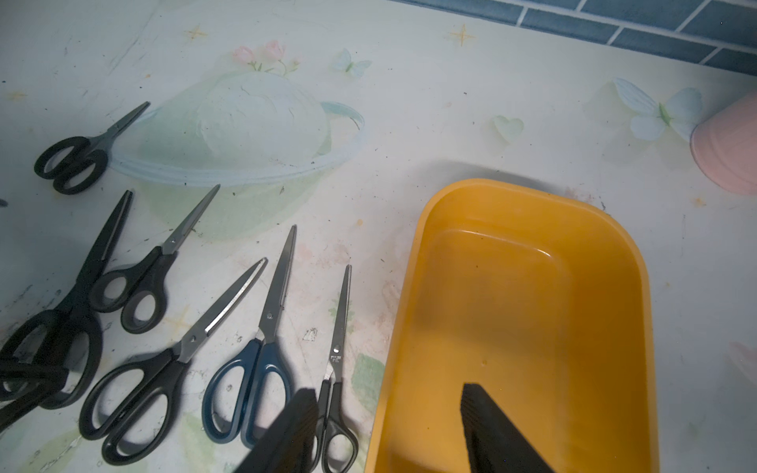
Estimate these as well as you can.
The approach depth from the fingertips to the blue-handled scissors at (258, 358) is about 96 mm.
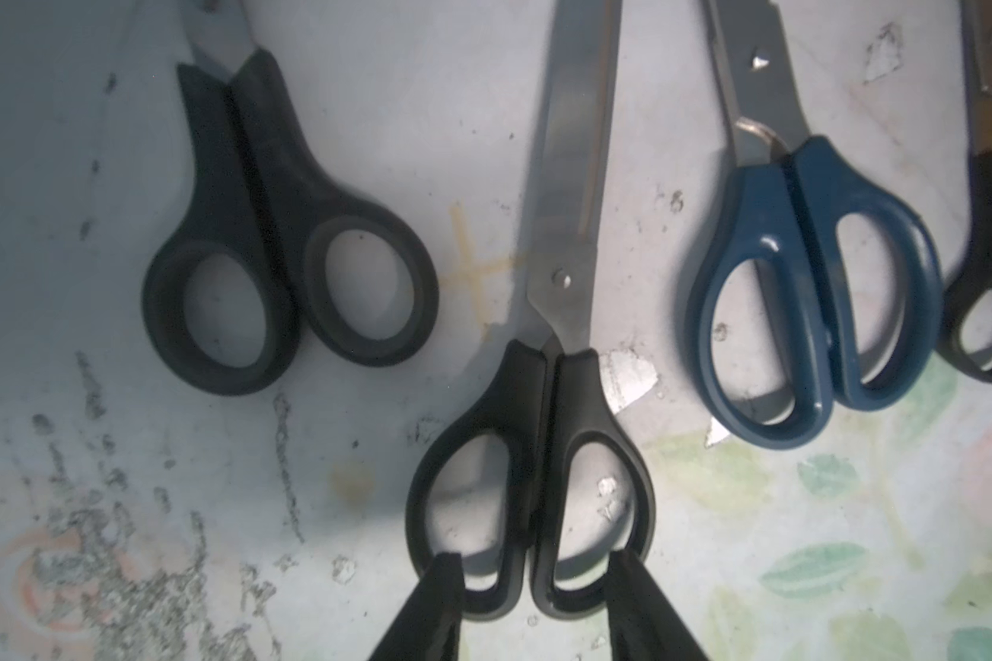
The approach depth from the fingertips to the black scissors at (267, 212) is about 31 mm.
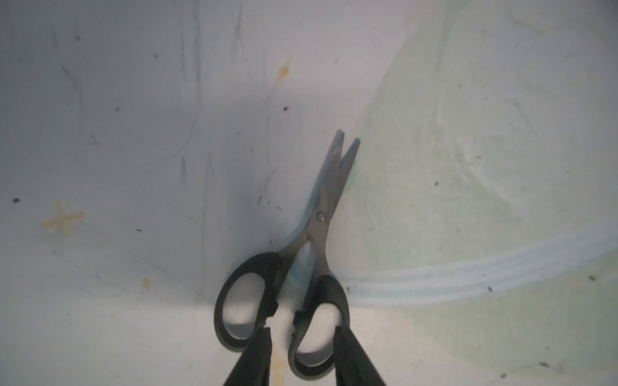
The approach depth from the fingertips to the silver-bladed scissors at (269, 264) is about 25 mm.
